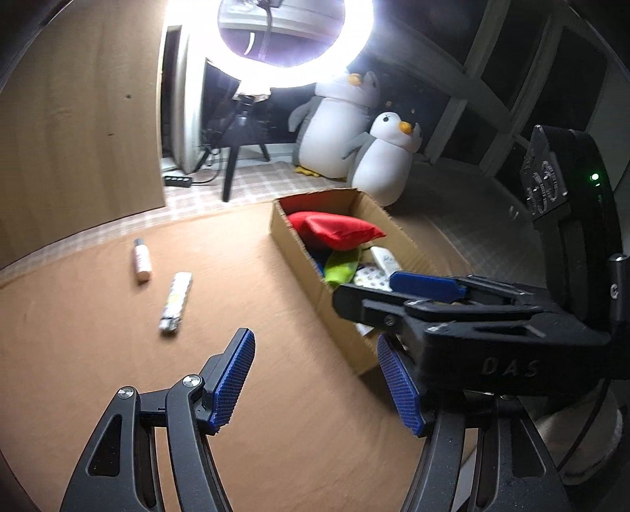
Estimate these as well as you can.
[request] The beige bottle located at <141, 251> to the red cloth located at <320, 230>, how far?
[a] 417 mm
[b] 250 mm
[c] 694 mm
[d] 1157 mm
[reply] [b]
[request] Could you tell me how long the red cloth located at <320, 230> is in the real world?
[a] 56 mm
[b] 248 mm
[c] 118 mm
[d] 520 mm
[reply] [c]
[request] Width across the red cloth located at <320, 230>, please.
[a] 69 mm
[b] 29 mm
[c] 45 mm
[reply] [c]
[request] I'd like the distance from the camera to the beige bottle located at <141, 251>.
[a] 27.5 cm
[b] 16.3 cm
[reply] [a]
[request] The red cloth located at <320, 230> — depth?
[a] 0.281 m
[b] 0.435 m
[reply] [a]
